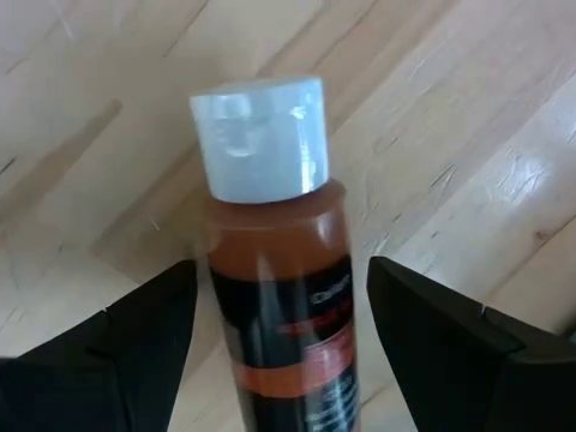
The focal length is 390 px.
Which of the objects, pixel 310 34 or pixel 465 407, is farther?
pixel 310 34

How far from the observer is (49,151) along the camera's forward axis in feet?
0.268

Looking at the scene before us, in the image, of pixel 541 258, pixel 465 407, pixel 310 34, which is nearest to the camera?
pixel 465 407

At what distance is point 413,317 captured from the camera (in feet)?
0.278

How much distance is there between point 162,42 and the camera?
0.082 meters

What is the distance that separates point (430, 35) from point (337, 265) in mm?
63

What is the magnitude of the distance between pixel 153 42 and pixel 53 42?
20 millimetres

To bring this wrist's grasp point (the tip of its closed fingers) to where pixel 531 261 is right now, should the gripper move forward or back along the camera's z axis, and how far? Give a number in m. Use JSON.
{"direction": "forward", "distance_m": 0.030}

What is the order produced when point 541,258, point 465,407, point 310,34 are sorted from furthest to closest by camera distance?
point 541,258 → point 310,34 → point 465,407

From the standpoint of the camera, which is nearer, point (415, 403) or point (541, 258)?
point (415, 403)

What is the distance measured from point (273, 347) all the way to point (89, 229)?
0.168 feet

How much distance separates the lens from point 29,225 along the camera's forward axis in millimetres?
85

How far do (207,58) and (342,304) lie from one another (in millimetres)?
63

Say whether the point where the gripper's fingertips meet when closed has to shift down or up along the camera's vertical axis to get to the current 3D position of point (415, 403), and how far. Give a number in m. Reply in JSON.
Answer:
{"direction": "down", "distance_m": 0.023}

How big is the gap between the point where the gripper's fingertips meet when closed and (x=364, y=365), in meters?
0.047

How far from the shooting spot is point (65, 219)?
88mm

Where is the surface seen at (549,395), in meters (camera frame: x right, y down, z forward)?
(0.033, 0.023, 0.053)

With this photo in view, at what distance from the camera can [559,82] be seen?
0.387ft

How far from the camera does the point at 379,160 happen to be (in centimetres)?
10.8

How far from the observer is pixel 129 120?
8.5 cm

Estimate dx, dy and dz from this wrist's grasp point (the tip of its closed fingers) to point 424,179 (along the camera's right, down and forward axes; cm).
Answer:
(3.8, -2.8, 0.5)

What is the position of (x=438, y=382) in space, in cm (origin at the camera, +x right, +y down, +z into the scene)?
(2.9, 3.2, 7.7)

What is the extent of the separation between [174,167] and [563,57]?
111 millimetres

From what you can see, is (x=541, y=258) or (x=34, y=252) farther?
(x=541, y=258)

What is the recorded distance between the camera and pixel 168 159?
0.090 m

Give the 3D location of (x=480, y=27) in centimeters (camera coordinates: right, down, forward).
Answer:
(4.9, -4.9, 10.4)

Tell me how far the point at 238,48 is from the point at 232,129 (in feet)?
0.079
